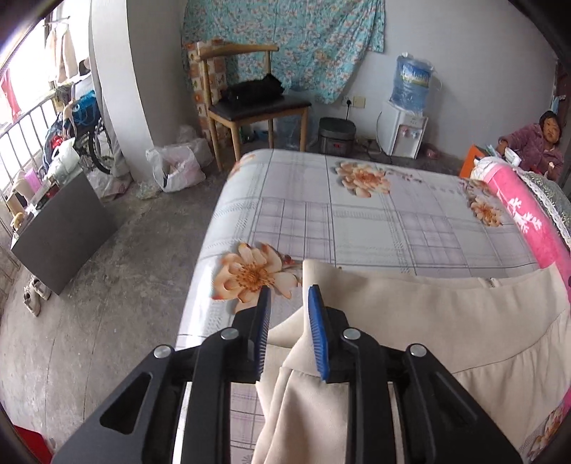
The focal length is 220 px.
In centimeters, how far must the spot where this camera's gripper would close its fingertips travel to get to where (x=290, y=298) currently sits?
8.0

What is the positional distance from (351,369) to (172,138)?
144.8 cm

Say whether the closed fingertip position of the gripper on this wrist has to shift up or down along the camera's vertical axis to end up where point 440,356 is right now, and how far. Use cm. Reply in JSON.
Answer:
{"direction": "down", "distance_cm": 6.5}

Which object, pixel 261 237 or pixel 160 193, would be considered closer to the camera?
pixel 261 237

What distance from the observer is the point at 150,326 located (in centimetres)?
62.5

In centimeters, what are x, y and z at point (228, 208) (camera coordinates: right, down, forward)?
(-8.0, -4.5, 29.9)

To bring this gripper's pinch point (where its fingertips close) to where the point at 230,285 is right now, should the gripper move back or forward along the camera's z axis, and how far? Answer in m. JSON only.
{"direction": "forward", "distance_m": 0.084}

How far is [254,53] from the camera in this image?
1.026 metres

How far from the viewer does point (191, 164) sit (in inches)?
41.22

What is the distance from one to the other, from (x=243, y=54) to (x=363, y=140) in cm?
107.8

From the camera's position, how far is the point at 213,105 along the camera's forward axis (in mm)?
881

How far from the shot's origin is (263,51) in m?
1.021

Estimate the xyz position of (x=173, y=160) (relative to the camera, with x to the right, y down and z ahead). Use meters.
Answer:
(-0.610, -0.435, 1.031)

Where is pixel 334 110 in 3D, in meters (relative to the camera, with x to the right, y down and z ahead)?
(0.344, -0.919, 1.325)

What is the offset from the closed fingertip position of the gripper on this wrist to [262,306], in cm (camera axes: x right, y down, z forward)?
(-1.0, -0.5, -3.4)

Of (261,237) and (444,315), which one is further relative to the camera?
(261,237)

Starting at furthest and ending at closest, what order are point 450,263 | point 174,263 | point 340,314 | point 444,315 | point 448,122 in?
point 448,122
point 174,263
point 450,263
point 444,315
point 340,314

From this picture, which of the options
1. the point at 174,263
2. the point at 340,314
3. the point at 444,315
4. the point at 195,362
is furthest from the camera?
the point at 174,263

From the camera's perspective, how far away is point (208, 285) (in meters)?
0.219

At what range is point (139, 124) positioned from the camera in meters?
0.885

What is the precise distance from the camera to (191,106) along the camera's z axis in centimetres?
118.0

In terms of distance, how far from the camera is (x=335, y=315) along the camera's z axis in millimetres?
90

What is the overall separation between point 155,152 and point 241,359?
1.219 meters

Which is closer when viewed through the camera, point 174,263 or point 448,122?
point 174,263

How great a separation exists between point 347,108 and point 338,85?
0.654ft

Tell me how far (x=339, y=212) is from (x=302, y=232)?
0.208 feet

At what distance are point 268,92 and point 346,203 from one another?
0.838 metres
